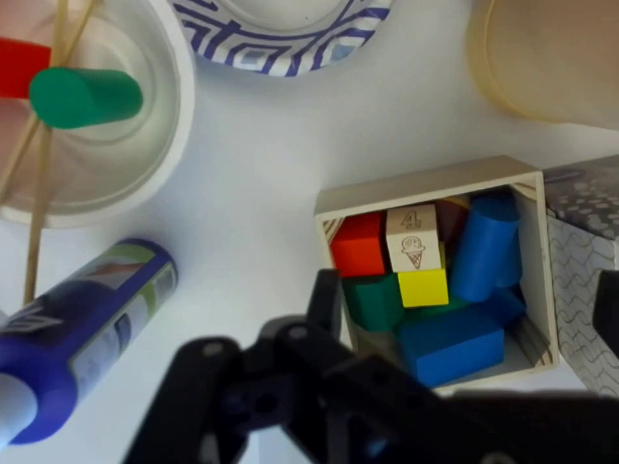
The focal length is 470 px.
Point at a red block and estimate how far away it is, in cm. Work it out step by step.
Location: (356, 245)
Edge pixels: (330, 245), (381, 244)
Span in pixels = sqrt((381 - 330)^2 + (245 - 244)^2) = 51 px
Real span ≈ 3.1 cm
Distance = focal length * real span / span in pixels = 470 * 3.1 / 51 = 28.6 cm
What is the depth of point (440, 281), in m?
0.293
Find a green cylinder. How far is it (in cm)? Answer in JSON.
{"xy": [80, 97], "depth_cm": 23.2}
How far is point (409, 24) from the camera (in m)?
0.296
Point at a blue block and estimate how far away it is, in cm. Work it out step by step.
Location: (450, 342)
Edge pixels: (404, 360), (503, 331)
Span in pixels = sqrt((503 - 404)^2 + (360 - 331)^2) = 103 px
Real span ≈ 6.4 cm
Distance = focal length * real span / span in pixels = 470 * 6.4 / 103 = 29.2 cm
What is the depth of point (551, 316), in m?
0.299
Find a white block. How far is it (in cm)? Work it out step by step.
Location: (410, 221)
Edge pixels: (386, 241), (437, 235)
Span in pixels = sqrt((437 - 386)^2 + (241 - 235)^2) = 51 px
Real span ≈ 3.0 cm
Distance = focal length * real span / span in pixels = 470 * 3.0 / 51 = 27.6 cm
